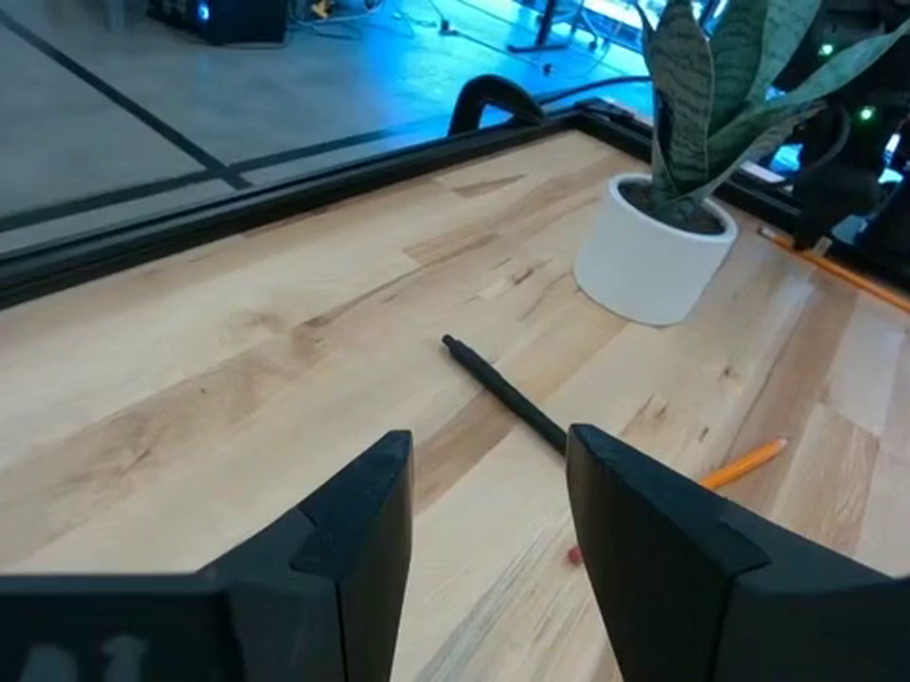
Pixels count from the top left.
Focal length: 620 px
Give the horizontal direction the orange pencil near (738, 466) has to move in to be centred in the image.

Left

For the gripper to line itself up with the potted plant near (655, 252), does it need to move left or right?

Right

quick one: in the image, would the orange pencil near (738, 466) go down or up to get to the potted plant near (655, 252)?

Up

